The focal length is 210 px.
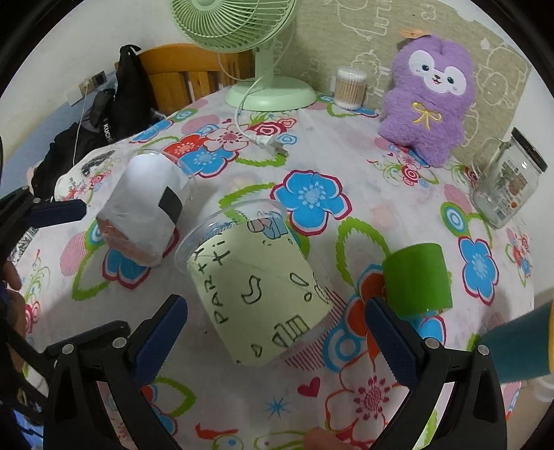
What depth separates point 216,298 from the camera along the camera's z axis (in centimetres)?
9.3

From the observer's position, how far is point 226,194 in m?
0.20

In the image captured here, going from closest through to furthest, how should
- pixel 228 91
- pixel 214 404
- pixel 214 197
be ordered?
1. pixel 214 404
2. pixel 214 197
3. pixel 228 91

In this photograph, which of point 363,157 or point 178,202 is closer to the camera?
point 178,202

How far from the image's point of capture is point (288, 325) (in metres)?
0.08

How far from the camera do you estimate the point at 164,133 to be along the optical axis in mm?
281

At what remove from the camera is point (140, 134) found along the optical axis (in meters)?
0.29

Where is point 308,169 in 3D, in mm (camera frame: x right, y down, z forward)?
(36, -74, 225)

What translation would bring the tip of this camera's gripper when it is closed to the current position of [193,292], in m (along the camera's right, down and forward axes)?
(-0.065, 0.006, 0.022)

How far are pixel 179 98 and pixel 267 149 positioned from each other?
64.1 centimetres

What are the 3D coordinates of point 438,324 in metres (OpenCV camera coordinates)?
(0.140, 0.075, 0.132)

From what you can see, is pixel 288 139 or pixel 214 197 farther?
pixel 288 139

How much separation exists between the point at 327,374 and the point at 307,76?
49.5cm

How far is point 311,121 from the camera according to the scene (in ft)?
0.95

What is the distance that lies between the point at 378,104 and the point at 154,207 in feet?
1.36

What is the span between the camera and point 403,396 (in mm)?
104

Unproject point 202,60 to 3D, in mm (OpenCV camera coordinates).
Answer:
(-199, -482, 407)

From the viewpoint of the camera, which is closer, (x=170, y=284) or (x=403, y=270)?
(x=403, y=270)

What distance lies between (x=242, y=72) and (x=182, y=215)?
16.71 inches

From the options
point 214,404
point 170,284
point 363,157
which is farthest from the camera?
point 363,157

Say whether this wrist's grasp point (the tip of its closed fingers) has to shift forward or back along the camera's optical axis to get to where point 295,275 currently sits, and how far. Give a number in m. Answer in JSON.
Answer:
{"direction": "back", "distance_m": 0.033}

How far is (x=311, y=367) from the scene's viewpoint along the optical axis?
0.12 m

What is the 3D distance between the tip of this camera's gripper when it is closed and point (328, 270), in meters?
0.05

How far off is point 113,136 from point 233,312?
2.957 ft

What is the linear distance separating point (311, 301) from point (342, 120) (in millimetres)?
311

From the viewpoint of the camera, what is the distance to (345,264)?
0.16 m

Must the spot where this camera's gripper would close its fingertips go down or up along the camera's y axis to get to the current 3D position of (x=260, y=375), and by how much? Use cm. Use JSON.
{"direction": "down", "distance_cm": 5.6}
